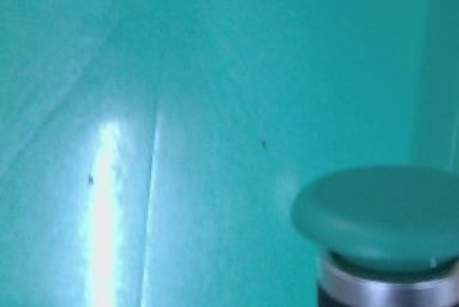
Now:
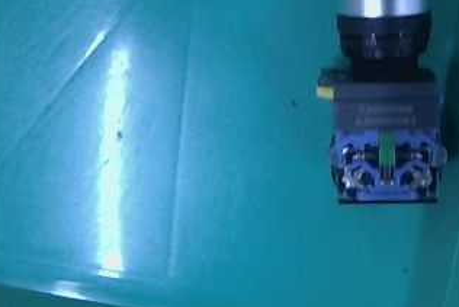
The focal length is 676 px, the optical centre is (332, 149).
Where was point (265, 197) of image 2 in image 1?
[237, 241]
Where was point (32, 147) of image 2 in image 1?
[3, 195]
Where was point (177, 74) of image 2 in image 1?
[148, 117]
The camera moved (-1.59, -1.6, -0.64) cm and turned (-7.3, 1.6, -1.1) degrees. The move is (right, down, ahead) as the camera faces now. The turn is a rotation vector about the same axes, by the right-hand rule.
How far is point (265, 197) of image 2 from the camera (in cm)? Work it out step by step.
Match in image 1: (237, 241)
Lens distortion: small
With the camera's turn undone = (237, 241) rotated by (7.3, -1.6, 1.1) degrees = (218, 153)
Shift in x = 218 - 265 = -47 px
Pixels from centre = 218 - 332 = -114 px
Depth = (focal length * move right - pixels from centre * move ahead) / shift = (676 * (-1.59) - (-114) * (-0.64)) / (-47) = (-1074.84 - 72.96) / (-47) = -1147.8 / (-47) = 24.4 cm
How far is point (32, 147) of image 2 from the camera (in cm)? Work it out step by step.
Match in image 1: (3, 195)
Lens distortion: small
With the camera's turn undone = (3, 195) rotated by (7.3, -1.6, 1.1) degrees = (-21, 102)
Shift in x = -21 - 32 = -53 px
Pixels from centre = -21 - 332 = -353 px
Depth = (focal length * move right - pixels from centre * move ahead) / shift = (676 * (-1.59) - (-353) * (-0.64)) / (-53) = (-1074.84 - 225.92) / (-53) = -1300.76 / (-53) = 24.5 cm
